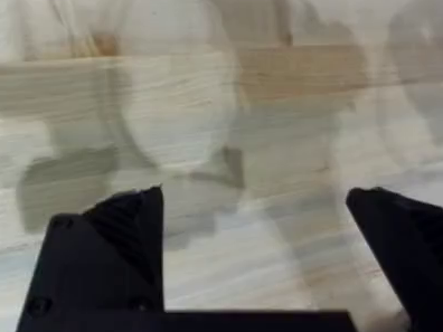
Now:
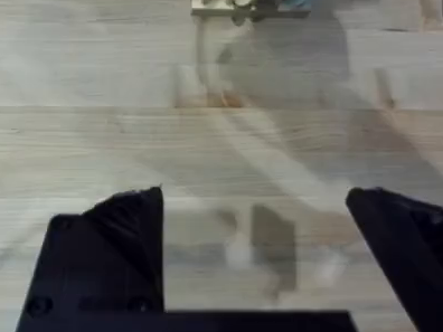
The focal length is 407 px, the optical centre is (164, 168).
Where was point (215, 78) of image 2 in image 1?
[79, 14]
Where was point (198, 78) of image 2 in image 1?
[54, 16]
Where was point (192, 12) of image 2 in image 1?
out of view
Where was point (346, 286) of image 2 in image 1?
[237, 248]
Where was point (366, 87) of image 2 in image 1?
[263, 20]
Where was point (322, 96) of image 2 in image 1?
[214, 35]
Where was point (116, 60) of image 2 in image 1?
out of view
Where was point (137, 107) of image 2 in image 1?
out of view
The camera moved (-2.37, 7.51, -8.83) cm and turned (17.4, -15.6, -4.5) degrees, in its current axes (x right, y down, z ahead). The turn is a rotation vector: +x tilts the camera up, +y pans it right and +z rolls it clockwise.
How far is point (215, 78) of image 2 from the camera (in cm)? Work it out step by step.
Match in image 1: (79, 14)
Lens distortion: small
With the camera's turn undone = (79, 14) rotated by (-17.4, 15.6, 4.5) degrees = (200, 145)
Parallax in y = 145 − 78 = 67 px
Pixels from centre = 145 − 168 = -23 px
Depth = (focal length × move down − pixels from centre × move ahead) ÷ parallax = (407 × 7.51 − (-23) × (-8.83)) ÷ 67 = (3056.57 − 203.09) ÷ 67 = 2853.48 ÷ 67 = 42.6 cm
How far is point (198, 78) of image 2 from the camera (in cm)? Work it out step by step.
Match in image 1: (54, 16)
Lens distortion: small
With the camera's turn undone = (54, 16) rotated by (-17.4, 15.6, 4.5) degrees = (178, 146)
Parallax in y = 146 − 78 = 68 px
Pixels from centre = 146 − 168 = -22 px
Depth = (focal length × move down − pixels from centre × move ahead) ÷ parallax = (407 × 7.51 − (-22) × (-8.83)) ÷ 68 = (3056.57 − 194.26) ÷ 68 = 2862.31 ÷ 68 = 42.1 cm
